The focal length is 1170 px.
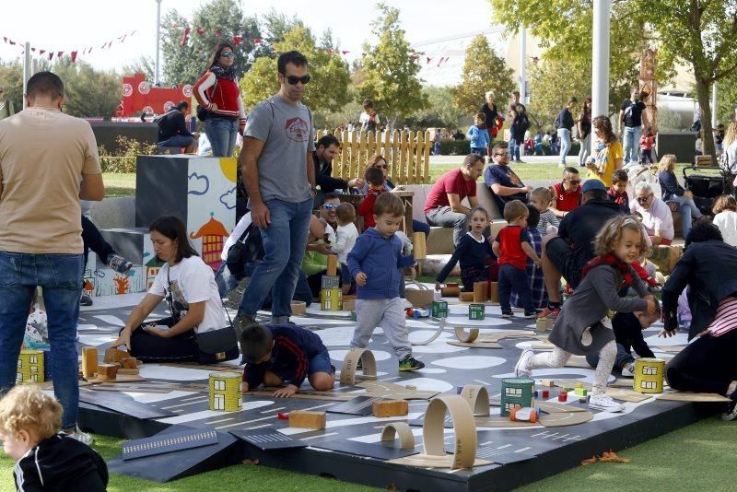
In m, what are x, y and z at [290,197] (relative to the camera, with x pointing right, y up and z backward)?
(-0.62, 0.38, -9.23)

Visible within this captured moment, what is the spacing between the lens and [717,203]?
14078 mm

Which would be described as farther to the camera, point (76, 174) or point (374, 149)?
point (374, 149)

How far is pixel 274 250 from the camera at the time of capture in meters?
9.13

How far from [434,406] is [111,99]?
61324mm

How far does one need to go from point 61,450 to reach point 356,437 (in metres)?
2.26

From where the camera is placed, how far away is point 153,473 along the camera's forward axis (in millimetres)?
5809

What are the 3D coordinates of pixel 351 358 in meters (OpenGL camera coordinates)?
(-0.11, -0.76, -7.84)

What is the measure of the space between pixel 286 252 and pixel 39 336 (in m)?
2.01

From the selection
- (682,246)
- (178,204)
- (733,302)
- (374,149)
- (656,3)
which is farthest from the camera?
(656,3)

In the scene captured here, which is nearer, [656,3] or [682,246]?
[682,246]

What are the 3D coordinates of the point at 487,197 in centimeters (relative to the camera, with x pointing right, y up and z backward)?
(173, 70, -1688)

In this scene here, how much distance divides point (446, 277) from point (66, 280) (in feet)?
24.8

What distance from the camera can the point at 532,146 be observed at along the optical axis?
52.4 metres

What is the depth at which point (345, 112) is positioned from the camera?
2825 inches

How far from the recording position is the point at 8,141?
6027mm

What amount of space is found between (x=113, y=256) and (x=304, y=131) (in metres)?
2.20

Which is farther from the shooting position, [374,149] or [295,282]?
[374,149]

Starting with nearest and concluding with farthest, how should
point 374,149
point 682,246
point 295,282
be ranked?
point 295,282 < point 682,246 < point 374,149

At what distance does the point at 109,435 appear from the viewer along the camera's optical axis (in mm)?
6824

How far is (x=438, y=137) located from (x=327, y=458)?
4330cm

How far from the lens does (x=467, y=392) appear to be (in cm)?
685

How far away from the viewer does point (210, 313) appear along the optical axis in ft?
27.8
